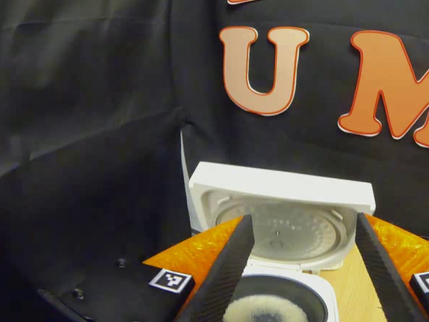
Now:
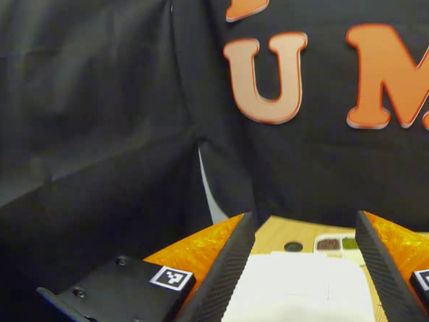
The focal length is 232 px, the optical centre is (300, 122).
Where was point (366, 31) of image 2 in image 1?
[372, 37]
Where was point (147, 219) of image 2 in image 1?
[123, 201]
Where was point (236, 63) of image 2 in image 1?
[231, 49]
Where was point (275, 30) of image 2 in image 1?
[277, 21]
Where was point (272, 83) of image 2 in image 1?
[265, 75]
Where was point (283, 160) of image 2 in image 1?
[265, 154]
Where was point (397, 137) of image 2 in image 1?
[386, 147]
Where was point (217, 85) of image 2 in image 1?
[208, 67]
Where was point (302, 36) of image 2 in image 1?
[304, 33]
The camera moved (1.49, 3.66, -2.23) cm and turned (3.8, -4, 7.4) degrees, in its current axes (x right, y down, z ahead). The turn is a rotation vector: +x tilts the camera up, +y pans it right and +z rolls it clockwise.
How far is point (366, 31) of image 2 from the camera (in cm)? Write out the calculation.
Match in image 1: (372, 37)
Lens distortion: too large to triangulate
Depth ≈ 55.2 cm
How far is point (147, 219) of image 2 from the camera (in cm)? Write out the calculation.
Match in image 1: (123, 201)
Lens distortion: too large to triangulate
Depth ≈ 64.9 cm
